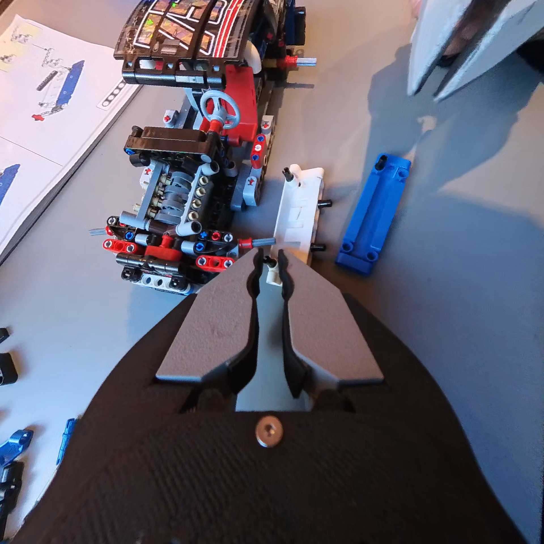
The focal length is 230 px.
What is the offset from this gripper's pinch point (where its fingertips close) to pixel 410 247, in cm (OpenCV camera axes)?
(9.3, -0.1, 0.1)

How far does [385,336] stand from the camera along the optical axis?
0.076 metres

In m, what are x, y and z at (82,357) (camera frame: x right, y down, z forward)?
(-0.129, 0.058, 0.156)

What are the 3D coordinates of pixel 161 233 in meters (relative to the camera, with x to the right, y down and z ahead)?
(-0.070, -0.024, 0.144)

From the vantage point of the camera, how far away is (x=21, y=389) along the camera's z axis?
15.4cm

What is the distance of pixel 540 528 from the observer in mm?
110

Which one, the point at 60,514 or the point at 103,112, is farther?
the point at 103,112

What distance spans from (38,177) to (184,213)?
0.168 m

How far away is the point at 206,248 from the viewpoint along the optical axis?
139 millimetres

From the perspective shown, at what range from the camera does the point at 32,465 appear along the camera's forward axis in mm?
141

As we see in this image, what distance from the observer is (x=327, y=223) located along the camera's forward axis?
0.164 m

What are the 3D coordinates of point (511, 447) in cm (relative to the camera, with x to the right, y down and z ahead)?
(12.6, 9.2, 12.0)

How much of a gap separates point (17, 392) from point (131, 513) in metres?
0.191

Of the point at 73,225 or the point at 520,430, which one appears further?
the point at 73,225

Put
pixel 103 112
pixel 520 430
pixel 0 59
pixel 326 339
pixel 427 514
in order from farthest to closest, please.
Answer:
1. pixel 0 59
2. pixel 103 112
3. pixel 520 430
4. pixel 326 339
5. pixel 427 514

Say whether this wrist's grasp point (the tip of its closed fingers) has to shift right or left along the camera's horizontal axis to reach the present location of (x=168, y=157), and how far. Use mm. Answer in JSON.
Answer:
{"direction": "left", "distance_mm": 61}

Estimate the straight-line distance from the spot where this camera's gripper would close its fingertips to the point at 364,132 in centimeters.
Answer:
12.3

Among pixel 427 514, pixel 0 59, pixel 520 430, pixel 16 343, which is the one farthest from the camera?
pixel 0 59

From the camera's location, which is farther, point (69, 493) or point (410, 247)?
point (410, 247)

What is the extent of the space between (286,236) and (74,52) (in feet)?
1.008

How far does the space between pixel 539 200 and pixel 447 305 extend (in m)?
0.098

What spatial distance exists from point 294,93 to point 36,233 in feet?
0.803

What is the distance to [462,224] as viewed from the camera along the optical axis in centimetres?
15.3

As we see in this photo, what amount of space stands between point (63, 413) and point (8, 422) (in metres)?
0.038

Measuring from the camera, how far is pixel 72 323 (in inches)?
6.43

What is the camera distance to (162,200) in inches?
5.76

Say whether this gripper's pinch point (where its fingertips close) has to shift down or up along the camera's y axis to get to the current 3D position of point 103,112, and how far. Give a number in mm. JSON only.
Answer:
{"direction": "up", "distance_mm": 133}
